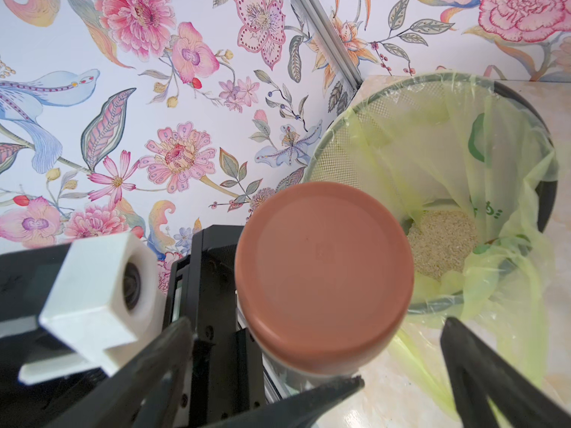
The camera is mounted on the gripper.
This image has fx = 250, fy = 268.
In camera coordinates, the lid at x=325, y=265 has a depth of 4 inches.
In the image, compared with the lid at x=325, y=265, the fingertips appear lower.
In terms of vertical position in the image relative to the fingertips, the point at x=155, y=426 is further down.
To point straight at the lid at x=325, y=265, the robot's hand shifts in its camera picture up.
